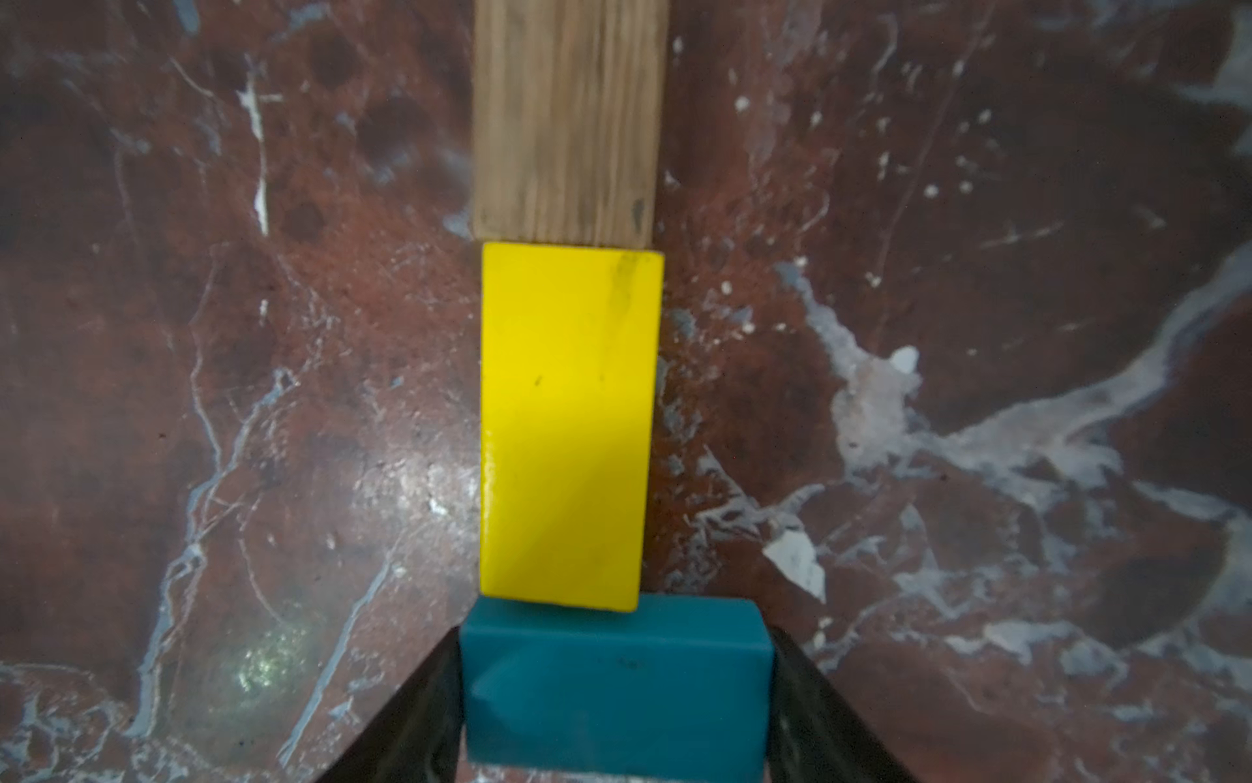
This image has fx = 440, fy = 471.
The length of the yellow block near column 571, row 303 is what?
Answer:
around 60 mm
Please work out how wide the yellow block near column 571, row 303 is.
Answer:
around 30 mm
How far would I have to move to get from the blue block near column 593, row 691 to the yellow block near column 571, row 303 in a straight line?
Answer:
around 68 mm
